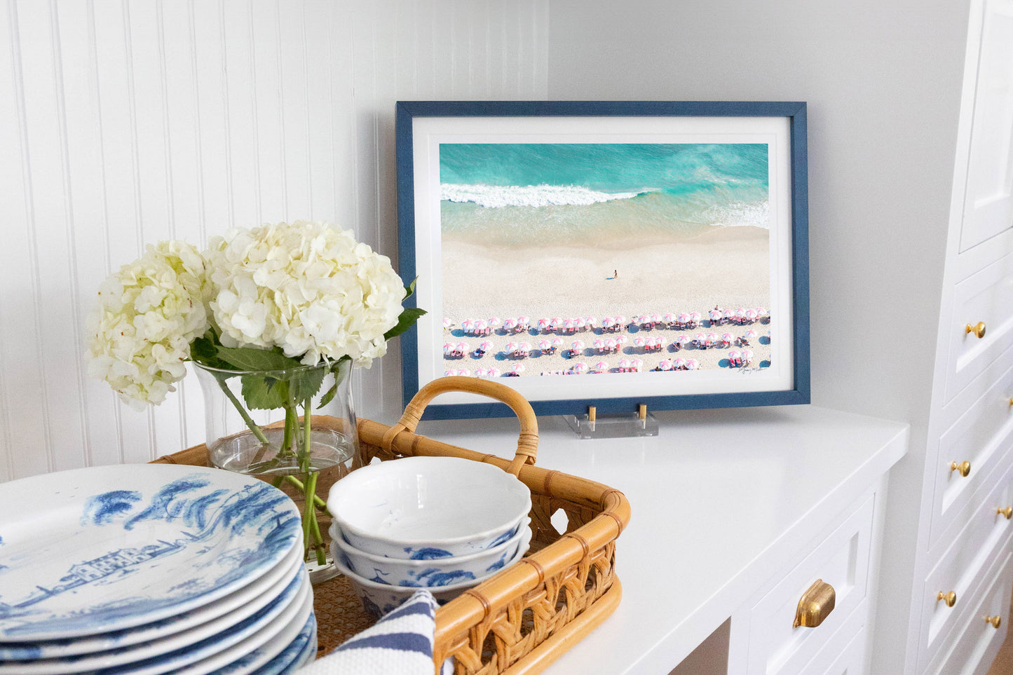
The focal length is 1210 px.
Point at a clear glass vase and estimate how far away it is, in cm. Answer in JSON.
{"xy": [287, 437], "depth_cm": 107.6}
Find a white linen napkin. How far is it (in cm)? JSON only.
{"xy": [387, 643], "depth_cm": 81.5}
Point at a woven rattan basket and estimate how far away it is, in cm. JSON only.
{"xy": [549, 568], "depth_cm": 94.8}
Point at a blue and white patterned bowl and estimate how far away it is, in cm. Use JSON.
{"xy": [428, 506], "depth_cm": 107.9}
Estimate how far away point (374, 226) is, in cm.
156.6
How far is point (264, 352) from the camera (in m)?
1.007
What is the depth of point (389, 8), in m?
1.528
